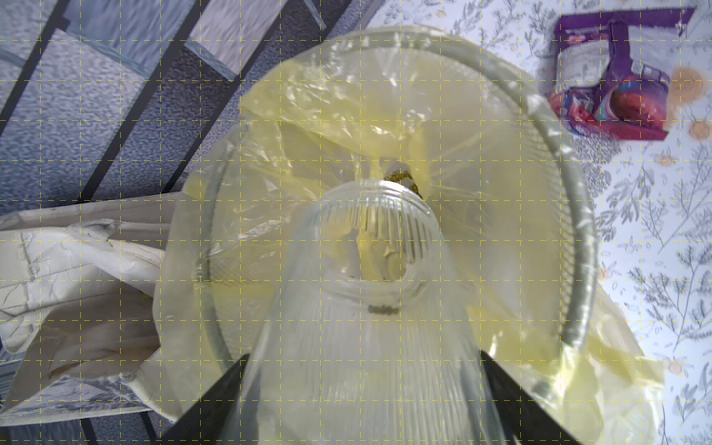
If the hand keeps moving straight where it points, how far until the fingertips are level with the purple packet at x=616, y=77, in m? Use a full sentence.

The gripper's remaining advance to be level with the purple packet at x=616, y=77 is 0.267 metres.

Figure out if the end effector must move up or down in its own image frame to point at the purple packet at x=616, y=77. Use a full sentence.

To point straight at the purple packet at x=616, y=77, the robot's hand shifts in its camera picture up.

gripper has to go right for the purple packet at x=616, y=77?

yes

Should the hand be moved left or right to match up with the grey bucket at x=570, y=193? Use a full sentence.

To line up with the grey bucket at x=570, y=193, the gripper must shift right.

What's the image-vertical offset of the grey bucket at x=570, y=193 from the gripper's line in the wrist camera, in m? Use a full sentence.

Aligning the fingers with the grey bucket at x=570, y=193, as seen in the wrist camera, takes a vertical move of 0.047 metres up.

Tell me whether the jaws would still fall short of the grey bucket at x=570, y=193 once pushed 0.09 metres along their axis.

no

